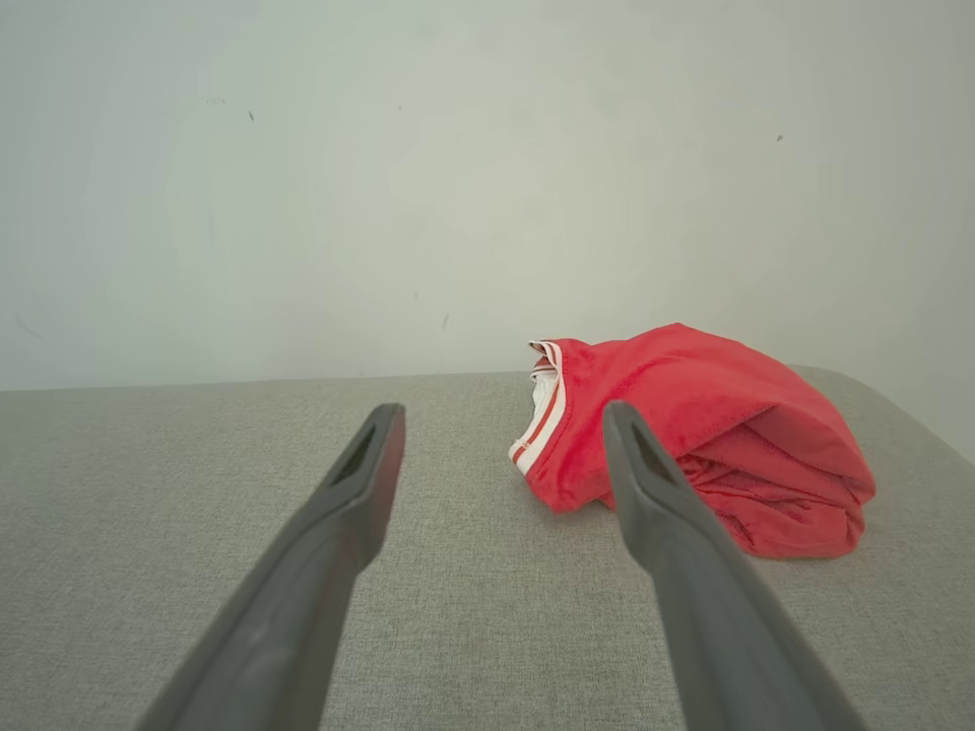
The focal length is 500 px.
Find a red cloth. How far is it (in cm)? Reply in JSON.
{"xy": [757, 438], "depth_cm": 26.8}
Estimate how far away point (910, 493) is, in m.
0.317
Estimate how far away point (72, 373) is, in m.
0.651
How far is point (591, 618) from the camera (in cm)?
23.5
